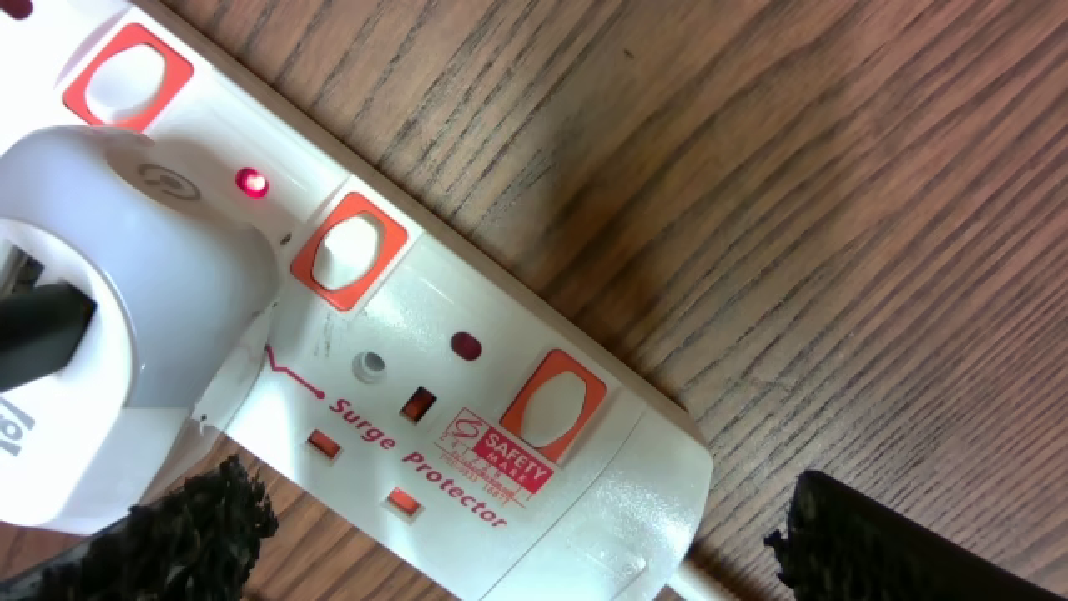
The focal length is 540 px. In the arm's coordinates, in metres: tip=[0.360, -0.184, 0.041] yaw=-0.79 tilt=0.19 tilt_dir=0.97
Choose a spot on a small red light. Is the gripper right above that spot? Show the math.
Small red light: pixel (254, 184)
Going straight down, the gripper lands at: (533, 432)
Error right in the picture ≈ -0.058 m
Error up in the picture ≈ 0.053 m
Picture right, in the arm's axes = (cos(yaw), sin(yaw)) = (cos(-0.79), sin(-0.79)) = (0.704, -0.710)
Picture up, in the arm's axes = (-sin(yaw), cos(yaw)) = (0.710, 0.704)
Move = error right × picture right + error up × picture up = -0.058 × (0.704, -0.710) + 0.053 × (0.710, 0.704) = (-0.003, 0.078) m
Goal = tip + move = (0.360, -0.184) + (-0.003, 0.078) = (0.357, -0.106) m
Length of the move = √((-0.003)² + 0.078²) = 0.078 m
Lined up (within 0.02 m)? 0.078 ≥ 0.02, so no
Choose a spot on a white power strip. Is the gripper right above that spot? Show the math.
White power strip: pixel (439, 408)
Going straight down, the gripper lands at: (533, 432)
Error right in the picture ≈ -0.021 m
Error up in the picture ≈ 0.006 m
Picture right, in the arm's axes = (cos(yaw), sin(yaw)) = (cos(-0.79), sin(-0.79)) = (0.704, -0.710)
Picture up, in the arm's axes = (-sin(yaw), cos(yaw)) = (0.710, 0.704)
Move = error right × picture right + error up × picture up = -0.021 × (0.704, -0.710) + 0.006 × (0.710, 0.704) = (-0.011, 0.019) m
Goal = tip + move = (0.360, -0.184) + (-0.011, 0.019) = (0.349, -0.165) m
Length of the move = √((-0.011)² + 0.019²) = 0.022 m
Lined up (within 0.02 m)? 0.022 ≥ 0.02, so no
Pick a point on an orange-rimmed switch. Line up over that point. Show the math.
Orange-rimmed switch: pixel (561, 394)
Going straight down, the gripper lands at: (533, 432)
Error right in the picture ≈ 0.006 m
Error up in the picture ≈ 0.009 m
Picture right, in the arm's axes = (cos(yaw), sin(yaw)) = (cos(-0.79), sin(-0.79)) = (0.704, -0.710)
Picture up, in the arm's axes = (-sin(yaw), cos(yaw)) = (0.710, 0.704)
Move = error right × picture right + error up × picture up = 0.006 × (0.704, -0.710) + 0.009 × (0.710, 0.704) = (0.011, 0.002) m
Goal = tip + move = (0.360, -0.184) + (0.011, 0.002) = (0.371, -0.182) m
Length of the move = √(0.011² + 0.002²) = 0.011 m
Already lined up (within 0.02 m)? 0.011 < 0.02, so yes
